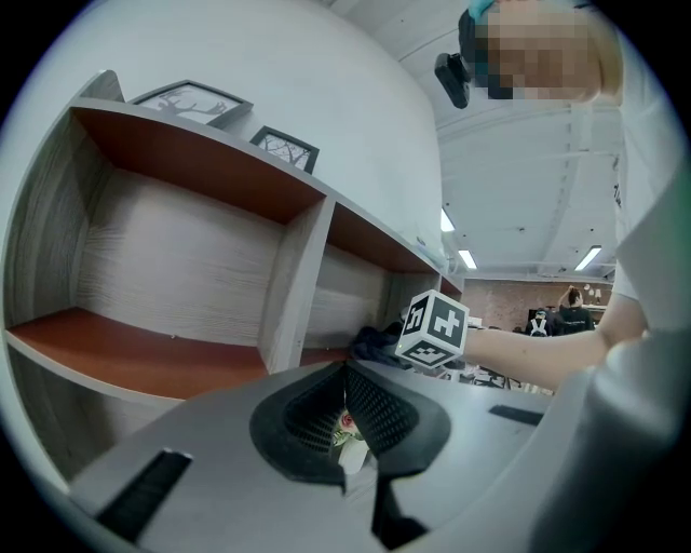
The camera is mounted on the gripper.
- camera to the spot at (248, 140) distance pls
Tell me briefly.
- The depth of the spot at (248, 140) is 0.201 m.
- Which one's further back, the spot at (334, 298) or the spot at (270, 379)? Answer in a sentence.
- Measured from the camera, the farther of the spot at (334, 298) and the spot at (270, 379) is the spot at (334, 298).
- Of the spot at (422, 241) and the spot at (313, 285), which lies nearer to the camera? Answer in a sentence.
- Comparing the spot at (422, 241) and the spot at (313, 285), the smaller distance from the camera belongs to the spot at (313, 285).
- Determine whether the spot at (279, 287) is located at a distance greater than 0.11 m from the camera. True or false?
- true
